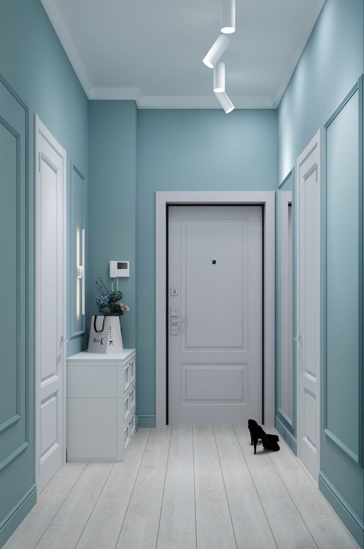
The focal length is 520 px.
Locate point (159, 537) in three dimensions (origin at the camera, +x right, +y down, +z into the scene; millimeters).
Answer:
(-108, 1234, 2457)

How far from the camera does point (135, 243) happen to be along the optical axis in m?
4.54

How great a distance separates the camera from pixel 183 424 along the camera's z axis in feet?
15.5

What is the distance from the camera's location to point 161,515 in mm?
2713

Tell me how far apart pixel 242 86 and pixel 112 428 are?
2940 millimetres

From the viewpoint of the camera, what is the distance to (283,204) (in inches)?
173

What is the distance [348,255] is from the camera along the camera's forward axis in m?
2.51

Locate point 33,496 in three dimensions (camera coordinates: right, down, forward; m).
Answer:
(-0.80, 1.19, 2.82)

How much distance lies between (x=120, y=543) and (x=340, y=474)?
3.73ft

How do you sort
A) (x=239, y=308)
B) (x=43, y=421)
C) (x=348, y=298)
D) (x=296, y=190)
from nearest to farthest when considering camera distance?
(x=348, y=298) < (x=43, y=421) < (x=296, y=190) < (x=239, y=308)

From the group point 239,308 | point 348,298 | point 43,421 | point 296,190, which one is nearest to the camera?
point 348,298

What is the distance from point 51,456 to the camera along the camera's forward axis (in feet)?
10.8

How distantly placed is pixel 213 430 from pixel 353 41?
3.20 meters

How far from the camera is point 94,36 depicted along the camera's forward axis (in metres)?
3.60

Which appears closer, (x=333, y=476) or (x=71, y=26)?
(x=333, y=476)

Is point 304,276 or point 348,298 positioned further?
point 304,276

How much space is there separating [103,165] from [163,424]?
7.63 feet

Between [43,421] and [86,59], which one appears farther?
[86,59]

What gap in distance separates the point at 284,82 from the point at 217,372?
2537 mm

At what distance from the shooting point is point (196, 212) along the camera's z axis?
482 centimetres

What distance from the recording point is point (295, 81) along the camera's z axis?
12.7 ft

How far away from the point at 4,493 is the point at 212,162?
325 centimetres

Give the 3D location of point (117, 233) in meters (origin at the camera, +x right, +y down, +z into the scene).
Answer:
(-0.55, -0.35, 4.50)
